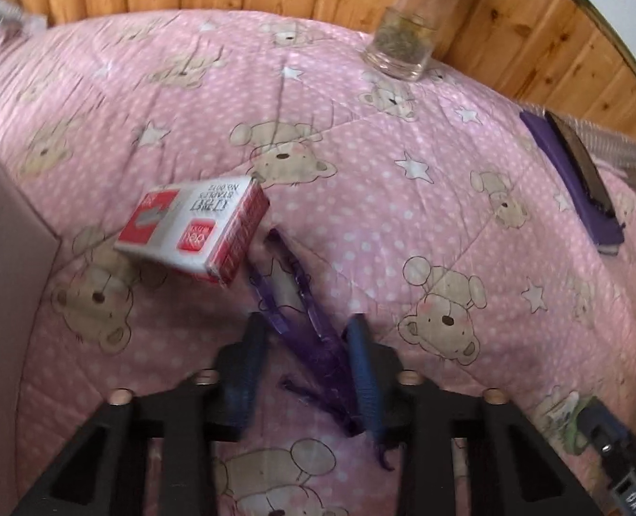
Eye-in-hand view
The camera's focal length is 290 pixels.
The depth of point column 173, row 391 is 7.0 cm.
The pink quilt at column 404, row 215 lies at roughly 16.8 cm from the camera.
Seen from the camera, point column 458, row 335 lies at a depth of 14.3 cm.
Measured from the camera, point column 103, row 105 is 15.7 cm away.
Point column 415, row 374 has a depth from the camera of 8.2 cm.
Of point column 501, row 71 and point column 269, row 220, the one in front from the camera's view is point column 269, row 220.
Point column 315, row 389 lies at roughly 11.6 cm from the camera.
